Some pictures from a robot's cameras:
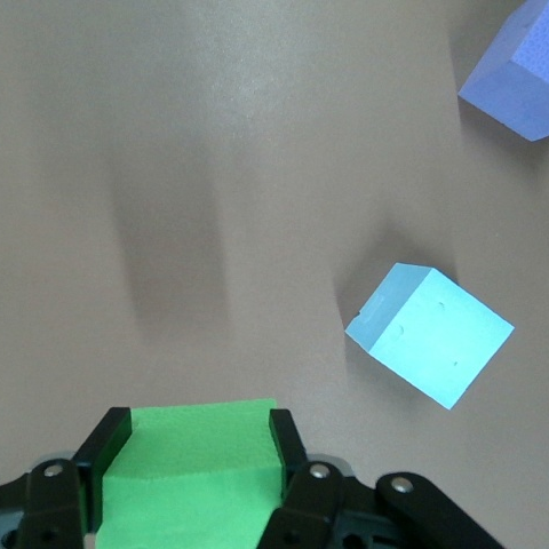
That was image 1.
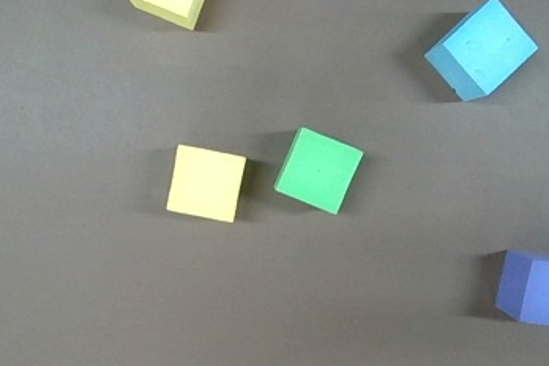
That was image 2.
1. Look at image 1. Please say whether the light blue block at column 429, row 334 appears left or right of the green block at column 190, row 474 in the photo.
Right
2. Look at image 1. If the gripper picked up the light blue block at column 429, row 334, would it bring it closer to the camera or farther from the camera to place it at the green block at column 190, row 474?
Closer
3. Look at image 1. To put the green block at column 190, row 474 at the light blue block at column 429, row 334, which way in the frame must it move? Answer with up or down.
Up
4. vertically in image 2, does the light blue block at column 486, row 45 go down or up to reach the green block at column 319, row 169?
Down
